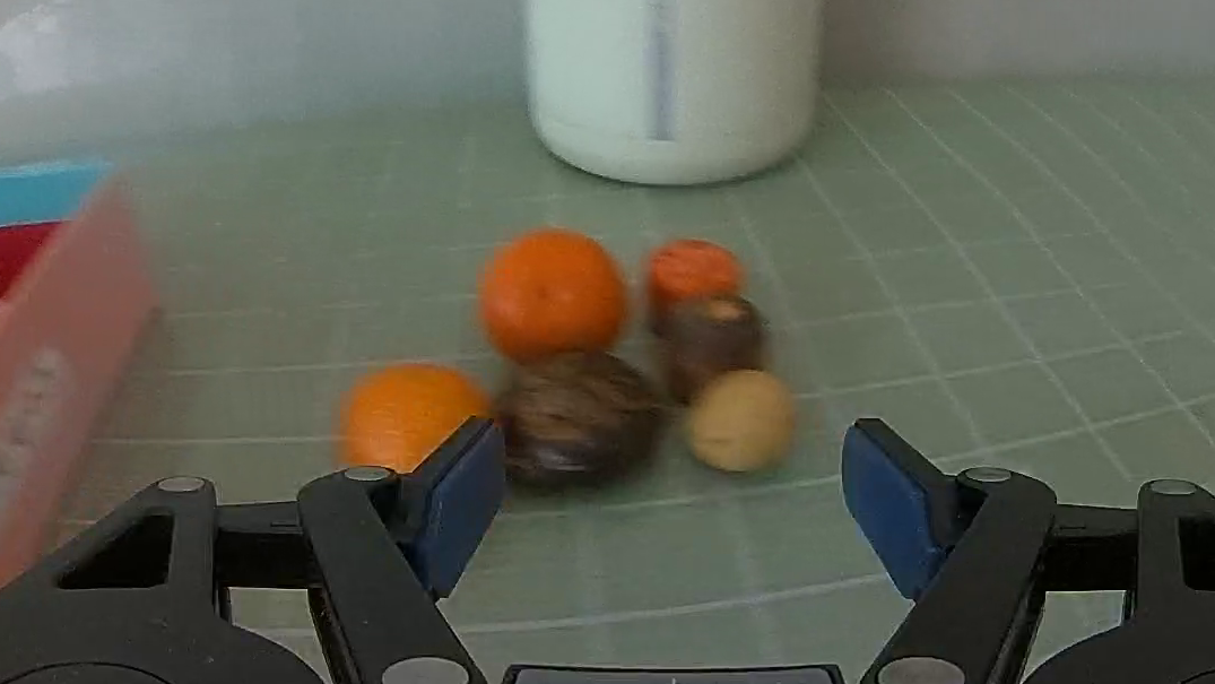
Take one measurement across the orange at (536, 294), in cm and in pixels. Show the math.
Real span ≈ 4.1 cm
Endpoints: (479, 302), (624, 282)
Span in pixels = √((624 - 479)² + (302 - 282)²) = 146 px
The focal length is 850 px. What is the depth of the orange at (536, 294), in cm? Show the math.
Distance = focal length × real span / span in pixels = 850 × 4.1 / 146 = 23.9 cm
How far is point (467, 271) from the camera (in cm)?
29.4
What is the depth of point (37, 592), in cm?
6.0
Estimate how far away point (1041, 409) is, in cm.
22.7
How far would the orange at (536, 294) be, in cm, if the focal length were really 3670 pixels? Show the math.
Distance = focal length × real span / span in pixels = 3670 × 4.1 / 146 = 103.1 cm
